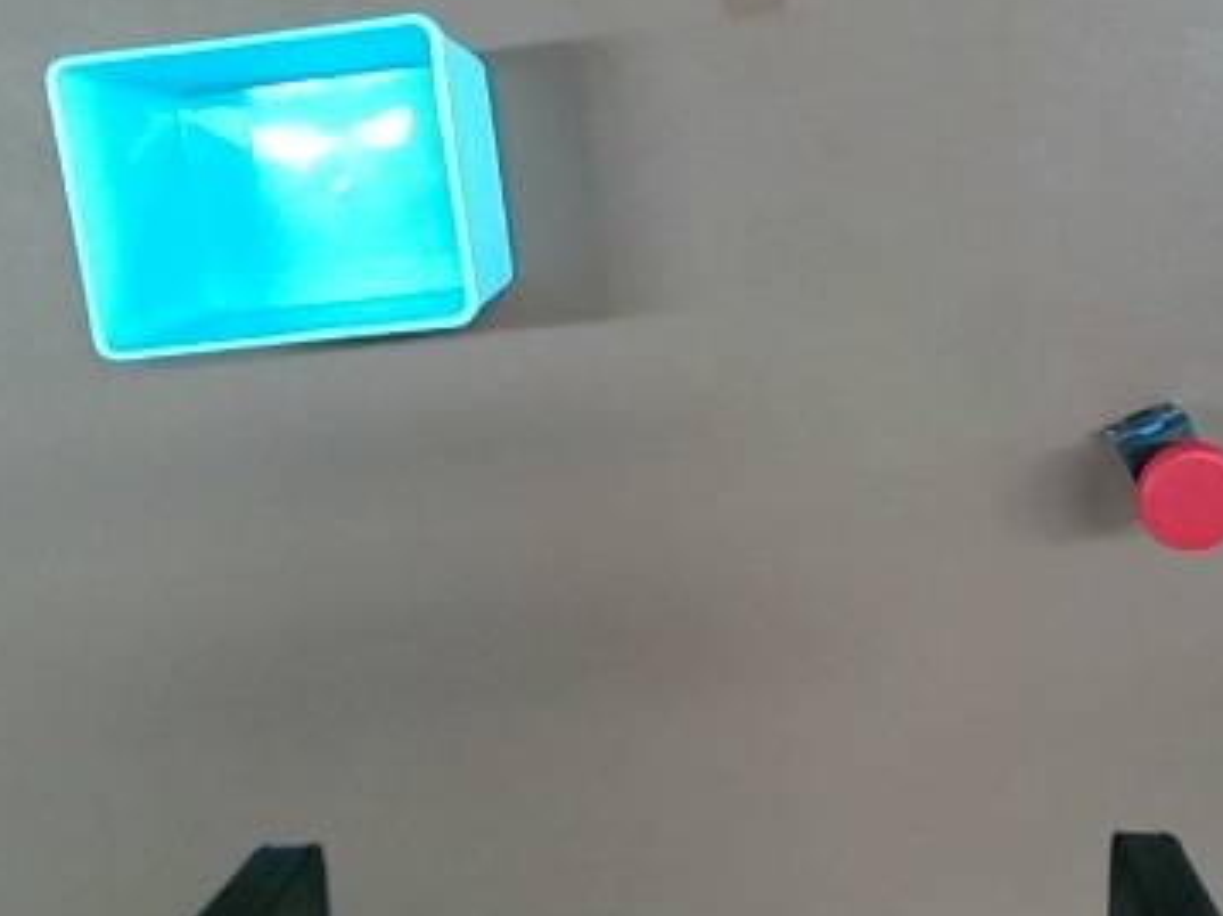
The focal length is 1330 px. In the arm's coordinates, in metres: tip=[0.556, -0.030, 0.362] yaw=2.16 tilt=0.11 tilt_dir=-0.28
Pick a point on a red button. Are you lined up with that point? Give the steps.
Red button: pixel (1190, 493)
Where the gripper would land: (863, 377)
Gap right in the picture ≈ 0.115 m
Gap up in the picture ≈ -0.029 m
Picture right, in the arm's axes = (cos(yaw), sin(yaw)) = (cos(2.16), sin(2.16)) = (-0.556, 0.831)
Picture up, in the arm's axes = (-sin(yaw), cos(yaw)) = (-0.831, -0.556)
Move = gap right × picture right + gap up × picture up = 0.115 × (-0.556, 0.831) + (-0.029) × (-0.831, -0.556) = (-0.040, 0.112) m
New position = tip + move = (0.556, -0.030) + (-0.040, 0.112) = (0.516, 0.082) m
Length of the move = √((-0.040)² + 0.112²) = 0.119 m
Lined up (within 0.02 m)? 0.119 ≥ 0.02, so no
